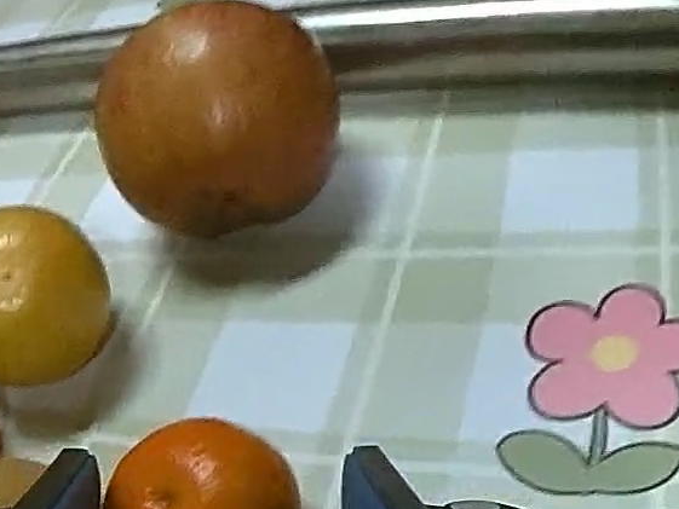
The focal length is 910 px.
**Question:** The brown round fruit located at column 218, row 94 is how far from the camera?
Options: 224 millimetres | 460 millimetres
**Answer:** 224 millimetres

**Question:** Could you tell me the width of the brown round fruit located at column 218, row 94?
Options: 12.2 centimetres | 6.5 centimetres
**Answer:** 6.5 centimetres

